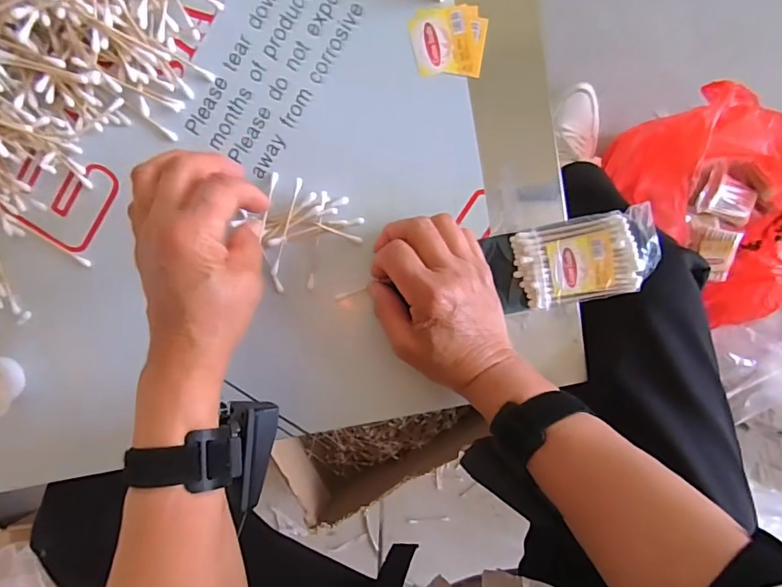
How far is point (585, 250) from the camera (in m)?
0.347
